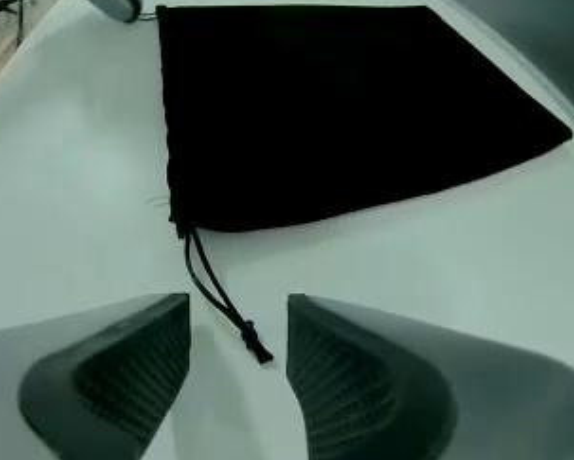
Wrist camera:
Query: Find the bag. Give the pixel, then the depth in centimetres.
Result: x=340, y=101, 18.6 centimetres
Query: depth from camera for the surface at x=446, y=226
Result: 15.9 centimetres.
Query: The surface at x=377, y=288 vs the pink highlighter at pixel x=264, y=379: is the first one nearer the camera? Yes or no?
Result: No pink highlighter visible.
